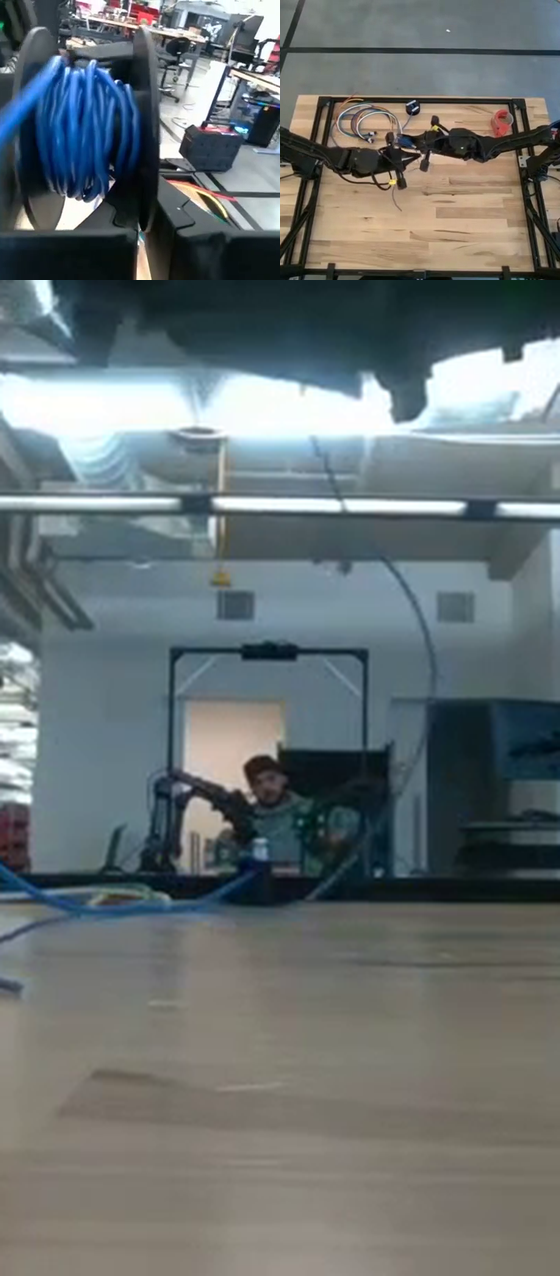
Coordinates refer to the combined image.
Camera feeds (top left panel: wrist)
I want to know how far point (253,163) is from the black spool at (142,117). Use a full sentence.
A string stretched from point (253,163) to the black spool at (142,117) would measure 2.94 m.
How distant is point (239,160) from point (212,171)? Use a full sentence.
A straight line from point (212,171) to point (239,160) would be 0.54 m long.
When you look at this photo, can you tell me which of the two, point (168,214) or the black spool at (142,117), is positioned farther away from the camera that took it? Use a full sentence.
Between point (168,214) and the black spool at (142,117), the one lying at greater depth is the black spool at (142,117).
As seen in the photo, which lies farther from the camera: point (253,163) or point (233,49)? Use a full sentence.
Of point (253,163) and point (233,49), the camera is farther from point (233,49).
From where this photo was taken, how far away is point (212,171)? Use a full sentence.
The estimated depth of point (212,171) from the camera is 2.41 m.
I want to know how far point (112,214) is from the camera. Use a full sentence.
Point (112,214) appears at a camera distance of 0.06 m.
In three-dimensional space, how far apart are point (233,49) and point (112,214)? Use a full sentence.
A straight line from point (233,49) to point (112,214) would be 3.98 m long.
